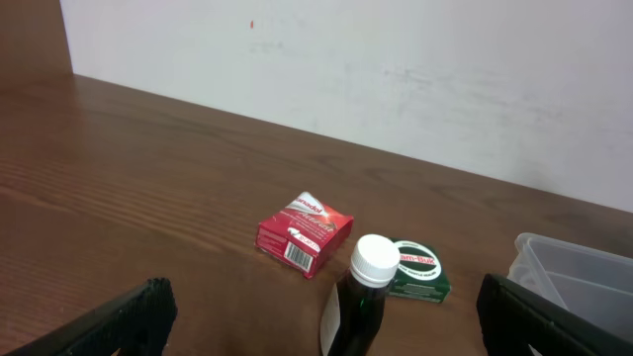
To grasp the white cap located at [377, 253], what opening width is needed? Tell me briefly.
Answer: Approximately 3 cm.
Can I get the width of the red box located at [302, 233]? Tell me briefly.
Answer: Something like 7 cm.
Who's farther from the camera here, the green packet located at [420, 283] or the white cap located at [377, 253]? Answer in a sentence.
Answer: That would be the green packet.
Which sits closer to the camera, the bottle located at [352, 312] or the red box located at [302, 233], in this frame? Tell me briefly.
Answer: The bottle.
I want to know how far the bottle located at [352, 312] is from the white cap located at [377, 253]. Tell me briefly.
Answer: Just about 5 cm.
